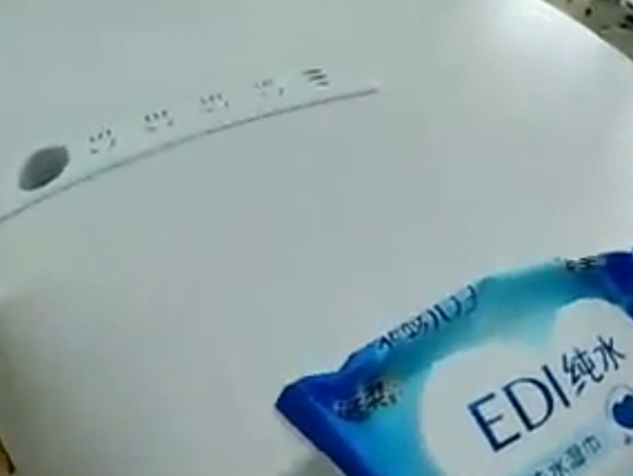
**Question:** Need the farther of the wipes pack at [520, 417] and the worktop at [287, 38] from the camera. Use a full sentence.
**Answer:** Out of the wipes pack at [520, 417] and the worktop at [287, 38], the one further from the camera is the worktop.

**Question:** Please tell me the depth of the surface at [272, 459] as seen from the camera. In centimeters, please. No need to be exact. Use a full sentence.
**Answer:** Measured from the camera, the surface at [272, 459] is 18 cm away.

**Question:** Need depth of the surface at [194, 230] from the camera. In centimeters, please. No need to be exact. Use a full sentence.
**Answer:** From the lens, the surface at [194, 230] is about 25 cm away.

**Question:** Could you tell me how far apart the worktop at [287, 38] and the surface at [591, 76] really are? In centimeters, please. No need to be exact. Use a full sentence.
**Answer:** The direct distance between the worktop at [287, 38] and the surface at [591, 76] works out to 34 cm.

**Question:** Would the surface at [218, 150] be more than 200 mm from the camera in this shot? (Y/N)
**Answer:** Y

